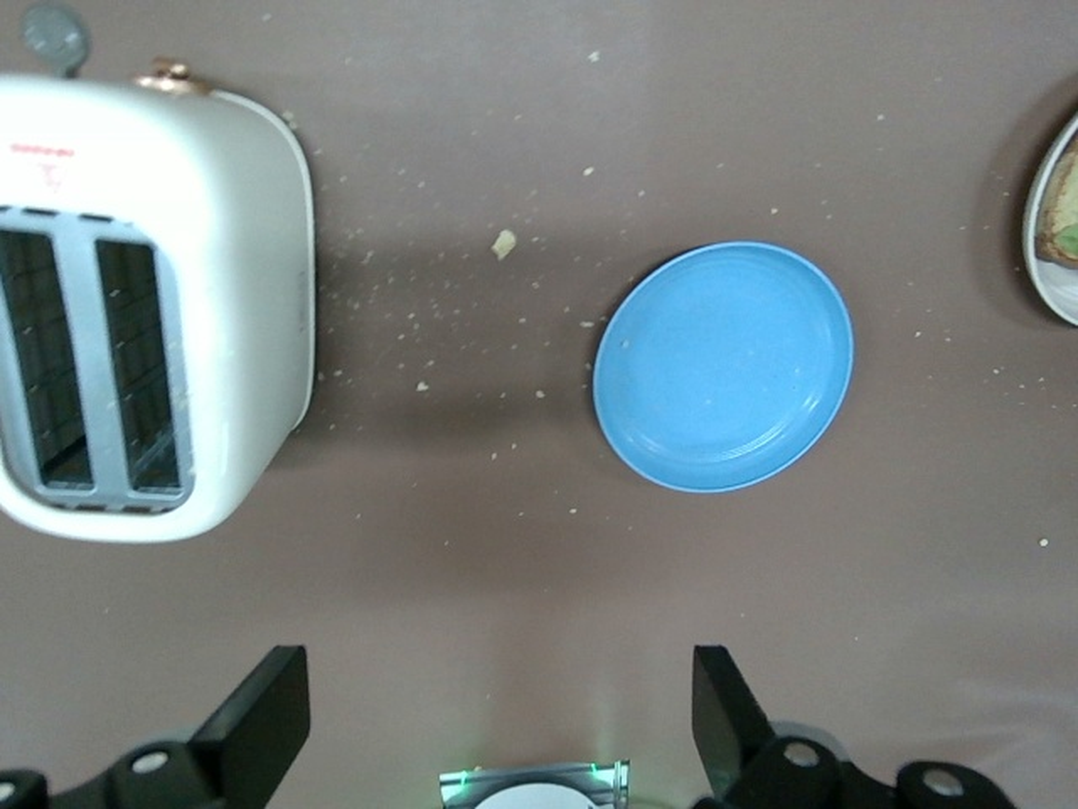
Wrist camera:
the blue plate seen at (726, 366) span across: 19.9 cm
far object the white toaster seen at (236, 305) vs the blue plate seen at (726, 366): the blue plate
